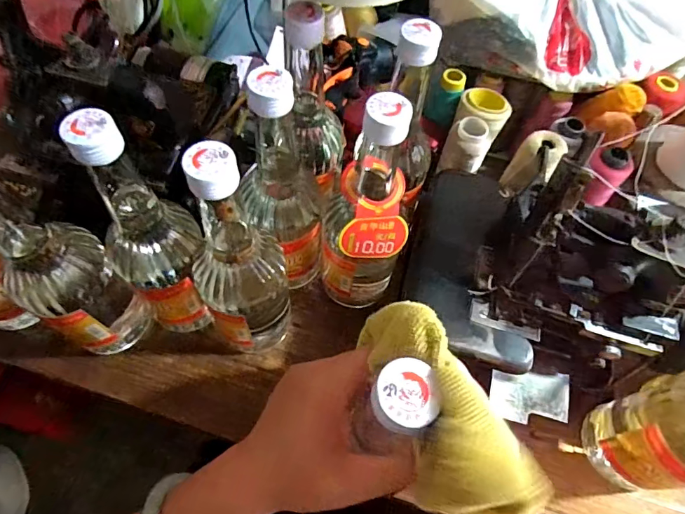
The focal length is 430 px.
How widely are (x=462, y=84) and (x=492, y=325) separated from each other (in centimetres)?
27.9

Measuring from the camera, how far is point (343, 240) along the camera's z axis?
13.49 inches

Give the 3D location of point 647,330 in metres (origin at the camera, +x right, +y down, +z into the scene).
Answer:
(0.242, 0.058, 0.348)

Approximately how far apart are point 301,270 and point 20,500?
46.09 inches

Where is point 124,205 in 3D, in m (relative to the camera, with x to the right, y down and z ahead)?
(-0.159, -0.037, 0.312)

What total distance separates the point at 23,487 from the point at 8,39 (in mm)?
1211

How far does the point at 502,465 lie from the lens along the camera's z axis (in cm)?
15.5

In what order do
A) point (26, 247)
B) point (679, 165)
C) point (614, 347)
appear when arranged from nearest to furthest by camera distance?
point (26, 247)
point (614, 347)
point (679, 165)

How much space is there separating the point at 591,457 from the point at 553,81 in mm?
376

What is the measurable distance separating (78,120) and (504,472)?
10.77 inches

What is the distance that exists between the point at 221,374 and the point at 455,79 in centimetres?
40.2

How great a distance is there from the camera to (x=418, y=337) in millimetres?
204

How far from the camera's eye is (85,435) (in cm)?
123.4

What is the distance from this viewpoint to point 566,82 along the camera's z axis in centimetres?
46.1

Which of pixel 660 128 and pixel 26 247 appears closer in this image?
pixel 26 247

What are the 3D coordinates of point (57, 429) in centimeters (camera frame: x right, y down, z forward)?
(-77.9, 47.0, 117.0)

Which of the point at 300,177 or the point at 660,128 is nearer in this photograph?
the point at 300,177

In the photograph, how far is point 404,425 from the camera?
17.7 centimetres

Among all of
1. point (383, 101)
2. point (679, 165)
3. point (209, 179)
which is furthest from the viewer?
point (679, 165)

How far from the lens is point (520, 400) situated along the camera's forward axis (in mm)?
400

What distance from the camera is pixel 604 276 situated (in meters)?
0.312

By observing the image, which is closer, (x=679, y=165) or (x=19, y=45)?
(x=19, y=45)

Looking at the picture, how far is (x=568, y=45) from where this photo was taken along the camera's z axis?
1.514 ft
